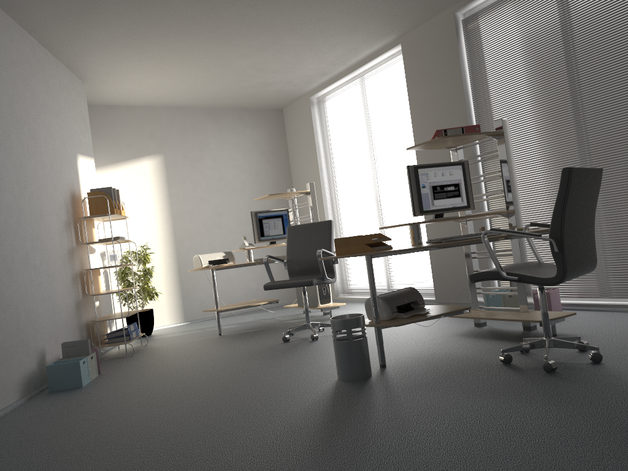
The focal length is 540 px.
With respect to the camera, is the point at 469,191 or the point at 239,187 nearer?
the point at 469,191

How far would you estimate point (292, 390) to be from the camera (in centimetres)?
315

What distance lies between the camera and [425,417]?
7.89ft

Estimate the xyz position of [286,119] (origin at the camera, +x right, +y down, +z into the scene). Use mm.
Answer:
(-420, -1790, 8379)

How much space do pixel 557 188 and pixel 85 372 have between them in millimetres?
4141

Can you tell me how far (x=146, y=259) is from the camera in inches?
262

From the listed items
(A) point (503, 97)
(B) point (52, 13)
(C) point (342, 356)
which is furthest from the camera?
(A) point (503, 97)

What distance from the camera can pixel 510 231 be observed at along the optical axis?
2917 millimetres

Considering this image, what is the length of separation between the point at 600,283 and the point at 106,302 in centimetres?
487

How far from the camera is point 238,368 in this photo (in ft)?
13.1

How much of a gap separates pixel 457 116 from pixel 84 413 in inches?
167

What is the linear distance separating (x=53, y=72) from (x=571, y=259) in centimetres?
487

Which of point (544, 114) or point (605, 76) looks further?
point (544, 114)

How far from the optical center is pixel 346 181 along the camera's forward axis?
24.0 feet

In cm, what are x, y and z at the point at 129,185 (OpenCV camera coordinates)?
(-242, -66, 715)

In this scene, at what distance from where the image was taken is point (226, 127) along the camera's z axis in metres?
7.93

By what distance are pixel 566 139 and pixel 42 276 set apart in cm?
447

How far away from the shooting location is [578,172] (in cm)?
278

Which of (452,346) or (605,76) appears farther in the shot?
(605,76)

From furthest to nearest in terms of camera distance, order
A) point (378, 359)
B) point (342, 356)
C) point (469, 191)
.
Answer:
point (469, 191) > point (378, 359) > point (342, 356)

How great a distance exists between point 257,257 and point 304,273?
2.89m

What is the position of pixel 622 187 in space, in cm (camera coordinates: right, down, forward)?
(239, -37, 422)

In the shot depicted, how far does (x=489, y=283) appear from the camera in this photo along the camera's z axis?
210 inches
